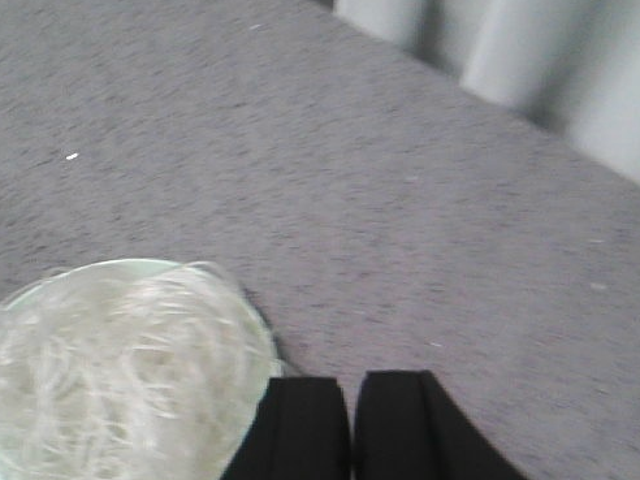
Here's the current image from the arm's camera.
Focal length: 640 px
how much farther is point (565, 12) compared to point (524, 427)
a) 9.6 cm
b) 13.7 cm
c) 6.6 cm
c) 6.6 cm
What is the distance between the camera and point (567, 282)?
a) 21.1 cm
b) 43.0 cm
c) 87.6 cm
d) 178.6 cm
b) 43.0 cm
Estimate the distance between the camera and point (500, 289).
a) 13.7 cm
b) 42.5 cm
c) 74.7 cm
d) 24.2 cm
b) 42.5 cm
